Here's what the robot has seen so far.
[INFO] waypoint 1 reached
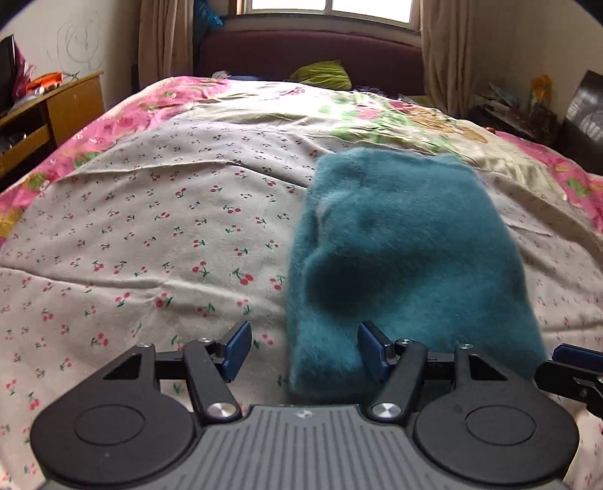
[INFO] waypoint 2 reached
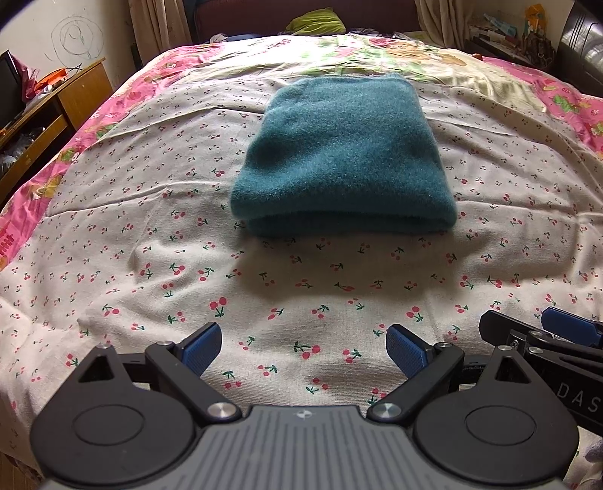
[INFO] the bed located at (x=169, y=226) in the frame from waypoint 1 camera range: 25.8 cm
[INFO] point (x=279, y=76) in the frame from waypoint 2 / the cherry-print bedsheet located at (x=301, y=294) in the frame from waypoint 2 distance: 52.1 cm
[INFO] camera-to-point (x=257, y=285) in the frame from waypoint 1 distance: 21.9 cm
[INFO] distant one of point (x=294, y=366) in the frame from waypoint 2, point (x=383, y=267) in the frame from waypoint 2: point (x=383, y=267) in the frame from waypoint 2
